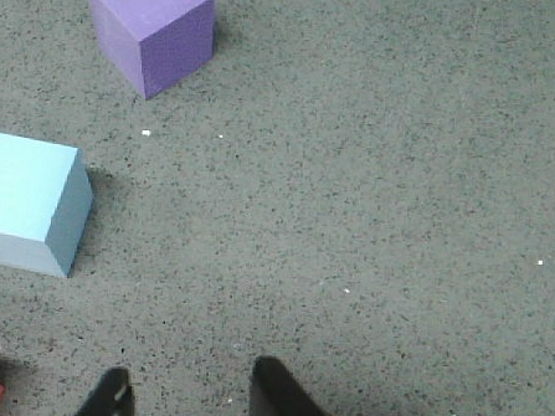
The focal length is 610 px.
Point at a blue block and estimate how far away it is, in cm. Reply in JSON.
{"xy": [16, 204], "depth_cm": 33.1}
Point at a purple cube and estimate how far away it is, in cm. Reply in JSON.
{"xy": [152, 9], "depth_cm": 38.6}
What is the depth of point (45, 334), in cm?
36.5
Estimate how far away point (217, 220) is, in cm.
39.5
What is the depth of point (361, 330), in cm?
36.8
